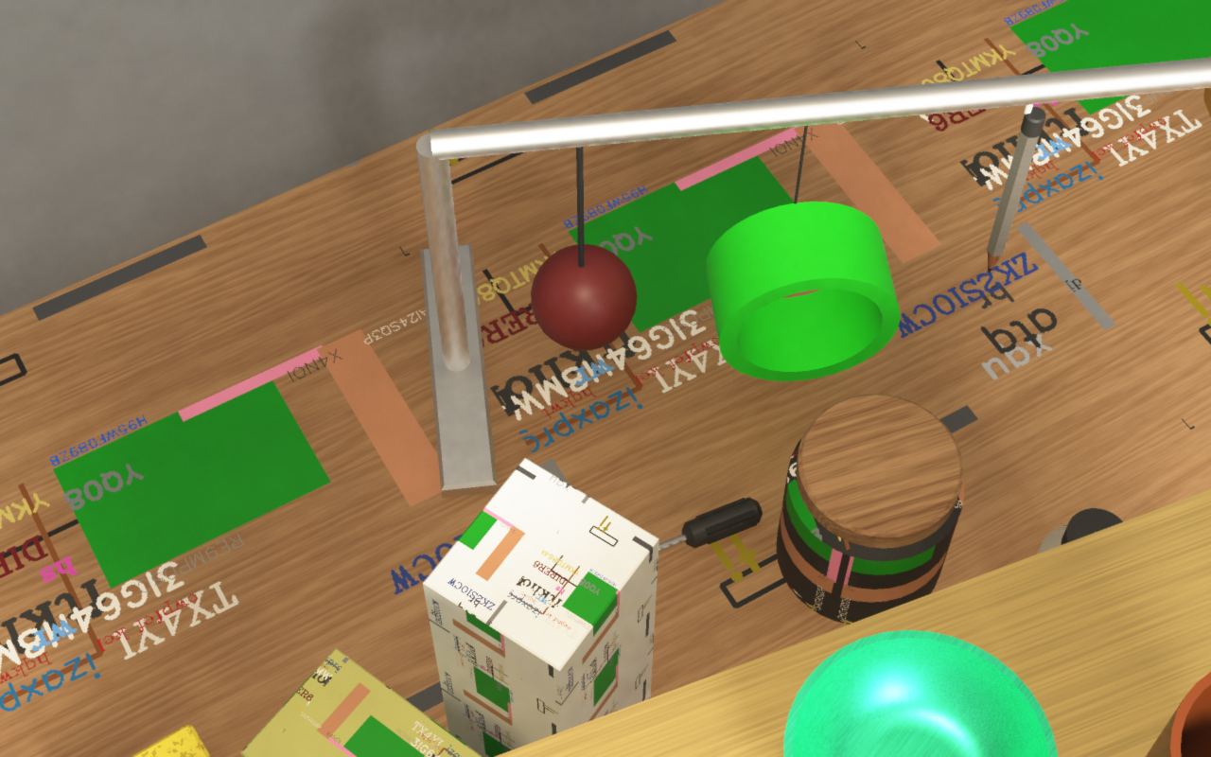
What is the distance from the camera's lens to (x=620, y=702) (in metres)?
0.893

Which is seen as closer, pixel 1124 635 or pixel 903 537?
pixel 1124 635

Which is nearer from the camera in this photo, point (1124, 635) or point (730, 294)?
point (1124, 635)

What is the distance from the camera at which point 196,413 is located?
3.451 feet

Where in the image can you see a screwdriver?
[718,523]

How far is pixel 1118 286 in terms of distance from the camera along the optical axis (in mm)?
1099

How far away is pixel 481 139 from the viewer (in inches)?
35.16

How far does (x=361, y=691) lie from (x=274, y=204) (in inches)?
14.12

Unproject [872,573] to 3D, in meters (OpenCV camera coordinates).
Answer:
(0.130, 0.095, 0.928)

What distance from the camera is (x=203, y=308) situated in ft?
3.573

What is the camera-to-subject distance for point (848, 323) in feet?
3.351

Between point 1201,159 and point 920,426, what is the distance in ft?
1.100

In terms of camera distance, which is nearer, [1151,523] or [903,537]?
[1151,523]

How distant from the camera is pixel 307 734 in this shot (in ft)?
2.857

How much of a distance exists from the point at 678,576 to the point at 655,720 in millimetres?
309

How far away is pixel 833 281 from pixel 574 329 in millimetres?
139

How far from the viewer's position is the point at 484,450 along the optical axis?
1.026 meters

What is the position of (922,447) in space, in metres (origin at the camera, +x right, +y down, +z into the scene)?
(0.154, 0.033, 0.927)

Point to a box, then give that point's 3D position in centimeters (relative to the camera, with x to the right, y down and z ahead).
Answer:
(541, 614), at (-2.6, 9.7, 78.2)
